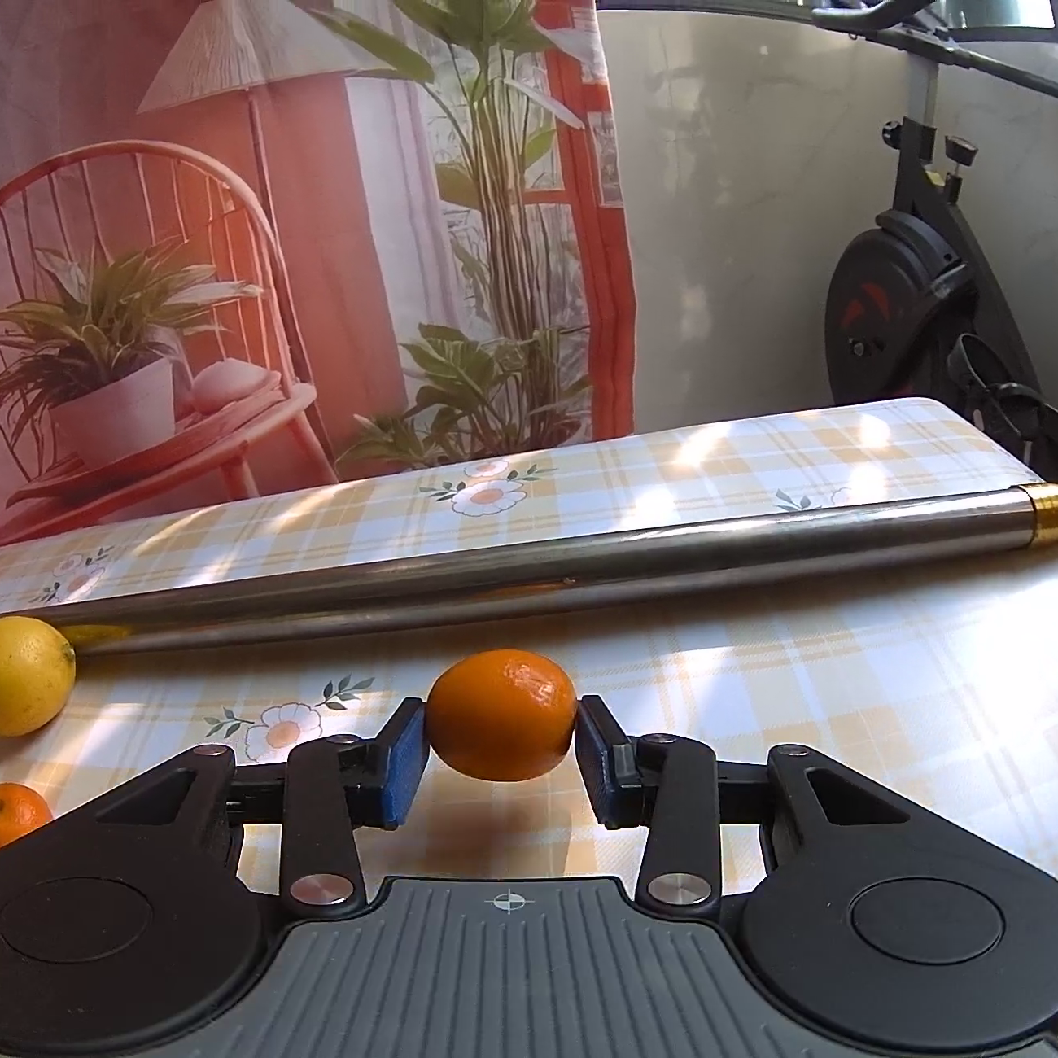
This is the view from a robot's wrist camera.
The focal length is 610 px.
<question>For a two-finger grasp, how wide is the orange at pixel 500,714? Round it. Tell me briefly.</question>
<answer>About 3 centimetres, judging by the image.</answer>
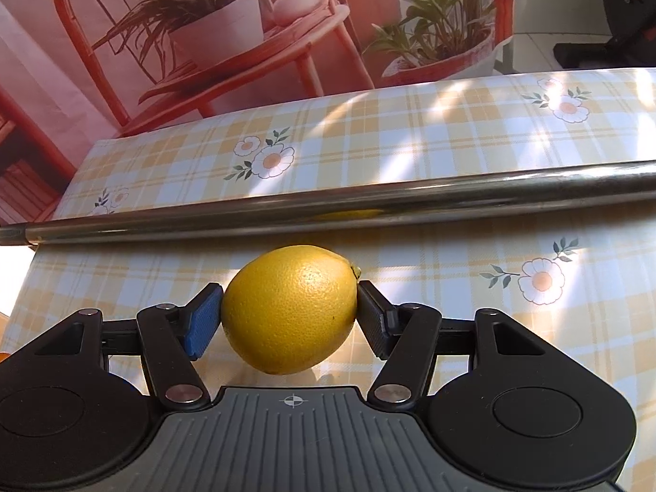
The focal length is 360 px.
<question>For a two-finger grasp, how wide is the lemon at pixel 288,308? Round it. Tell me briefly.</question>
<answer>About 5 centimetres, judging by the image.</answer>
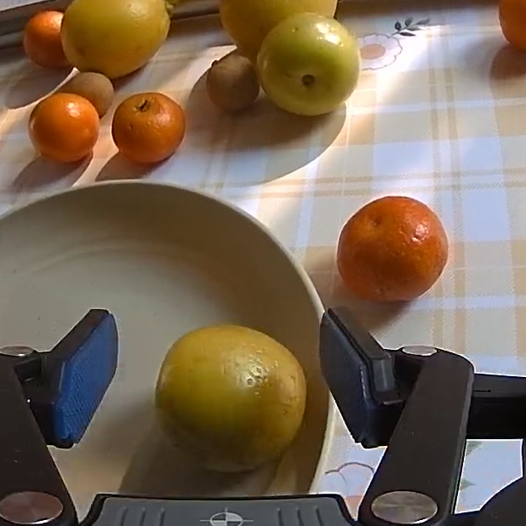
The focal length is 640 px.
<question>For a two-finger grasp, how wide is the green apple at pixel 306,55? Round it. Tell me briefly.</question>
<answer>About 5 centimetres, judging by the image.</answer>
